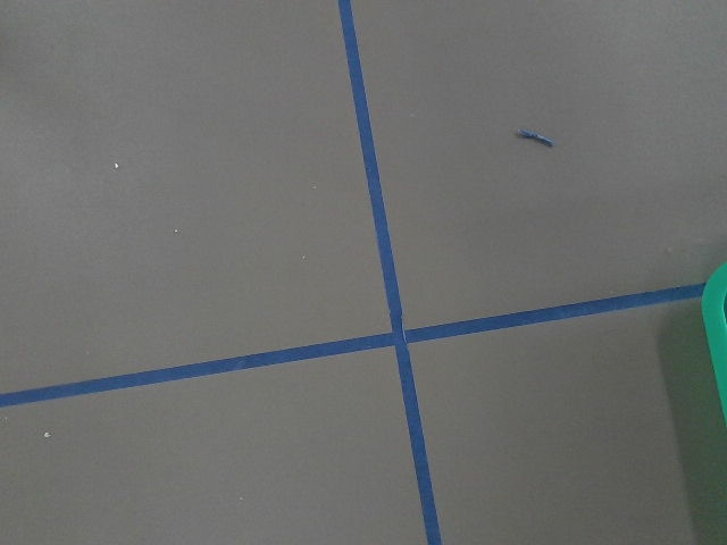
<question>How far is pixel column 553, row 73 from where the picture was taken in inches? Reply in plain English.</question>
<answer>Pixel column 553, row 73 lies at roughly 16.4 in from the camera.</answer>
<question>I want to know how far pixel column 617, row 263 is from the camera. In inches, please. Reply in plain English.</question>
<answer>The range from the camera to pixel column 617, row 263 is 15.6 in.</answer>
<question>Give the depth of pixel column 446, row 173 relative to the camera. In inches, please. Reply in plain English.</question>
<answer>The scene depth at pixel column 446, row 173 is 16.3 in.</answer>
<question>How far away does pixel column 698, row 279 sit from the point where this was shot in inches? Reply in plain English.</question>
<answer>The estimated depth of pixel column 698, row 279 from the camera is 15.4 in.</answer>
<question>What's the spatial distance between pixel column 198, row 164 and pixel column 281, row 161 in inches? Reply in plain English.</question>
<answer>Pixel column 198, row 164 and pixel column 281, row 161 are 2.7 in apart.</answer>
